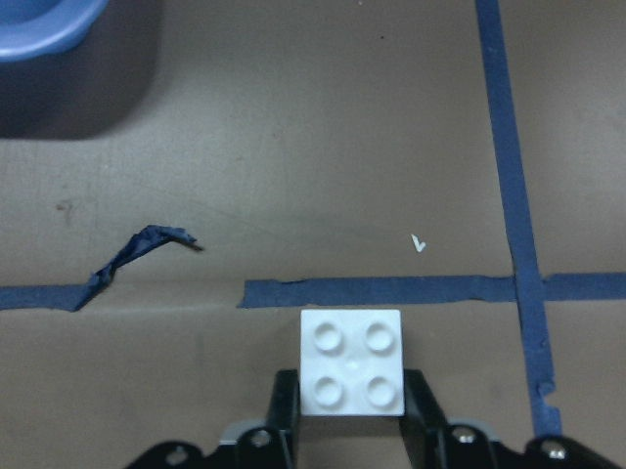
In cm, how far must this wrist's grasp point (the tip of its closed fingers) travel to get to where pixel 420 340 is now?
3.3

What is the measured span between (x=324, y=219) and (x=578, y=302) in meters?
0.099

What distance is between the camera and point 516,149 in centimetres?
18.1

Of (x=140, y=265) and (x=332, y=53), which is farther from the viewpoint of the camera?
(x=332, y=53)

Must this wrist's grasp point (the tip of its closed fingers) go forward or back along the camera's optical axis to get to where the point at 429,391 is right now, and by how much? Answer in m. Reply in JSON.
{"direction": "back", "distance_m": 0.020}

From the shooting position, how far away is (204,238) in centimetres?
17.0

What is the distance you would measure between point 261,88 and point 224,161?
35 mm

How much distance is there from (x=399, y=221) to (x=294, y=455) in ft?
0.295

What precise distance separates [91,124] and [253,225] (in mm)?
77

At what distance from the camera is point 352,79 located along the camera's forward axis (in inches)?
7.36

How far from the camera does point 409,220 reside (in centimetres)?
17.3

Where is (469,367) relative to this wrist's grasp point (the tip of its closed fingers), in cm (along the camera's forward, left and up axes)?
(0.2, -4.3, 1.1)

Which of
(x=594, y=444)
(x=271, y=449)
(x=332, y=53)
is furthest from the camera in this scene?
(x=332, y=53)

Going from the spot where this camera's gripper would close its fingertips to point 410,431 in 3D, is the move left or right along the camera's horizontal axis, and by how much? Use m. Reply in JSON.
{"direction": "right", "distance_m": 0.018}

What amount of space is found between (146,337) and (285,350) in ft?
0.163

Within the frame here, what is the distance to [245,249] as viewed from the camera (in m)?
0.170

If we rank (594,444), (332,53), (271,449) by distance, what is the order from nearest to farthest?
(271,449), (594,444), (332,53)

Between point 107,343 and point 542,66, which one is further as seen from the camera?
point 542,66

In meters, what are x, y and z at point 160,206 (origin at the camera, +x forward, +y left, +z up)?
(0.173, 0.060, 0.009)

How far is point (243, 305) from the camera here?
0.540ft

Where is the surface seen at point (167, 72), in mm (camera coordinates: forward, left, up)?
(185, 62, 65)

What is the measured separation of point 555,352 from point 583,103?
10.3cm

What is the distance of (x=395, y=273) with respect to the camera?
0.553ft

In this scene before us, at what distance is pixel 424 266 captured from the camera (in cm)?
16.9

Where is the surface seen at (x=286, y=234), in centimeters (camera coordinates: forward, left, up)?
(17.1, 1.2, -0.1)

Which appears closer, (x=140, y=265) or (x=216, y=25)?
(x=140, y=265)

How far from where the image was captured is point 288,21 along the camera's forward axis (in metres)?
0.193
